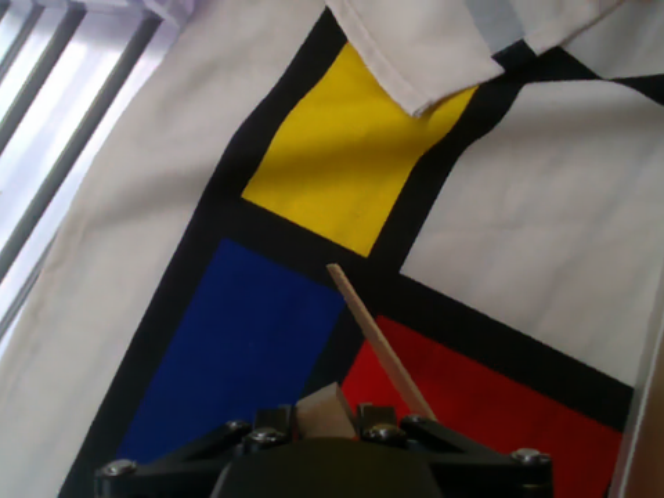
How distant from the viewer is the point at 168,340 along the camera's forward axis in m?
0.37

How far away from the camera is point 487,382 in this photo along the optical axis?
366mm

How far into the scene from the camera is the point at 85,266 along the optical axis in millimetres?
366

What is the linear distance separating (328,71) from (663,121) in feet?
0.63

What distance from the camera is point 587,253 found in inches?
14.22

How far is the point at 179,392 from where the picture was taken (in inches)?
14.56

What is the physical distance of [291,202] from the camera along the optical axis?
1.186 feet

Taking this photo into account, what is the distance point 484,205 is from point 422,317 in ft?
0.24

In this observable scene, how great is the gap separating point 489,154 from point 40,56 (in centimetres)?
26.4

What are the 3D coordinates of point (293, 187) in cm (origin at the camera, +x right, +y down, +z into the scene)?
(-2.2, -3.5, 35.9)

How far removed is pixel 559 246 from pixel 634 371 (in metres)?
0.09

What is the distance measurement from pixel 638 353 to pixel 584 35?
185mm

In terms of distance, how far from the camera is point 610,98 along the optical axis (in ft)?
1.11

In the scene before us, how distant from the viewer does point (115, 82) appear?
36.3 centimetres

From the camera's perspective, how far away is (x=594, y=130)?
1.153 ft

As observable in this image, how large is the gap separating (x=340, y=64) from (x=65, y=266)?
0.646 ft

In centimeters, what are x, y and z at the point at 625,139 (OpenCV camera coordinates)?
(16.7, -6.2, 35.5)

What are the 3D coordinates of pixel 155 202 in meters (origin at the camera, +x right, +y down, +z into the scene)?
(-0.102, -0.027, 0.361)
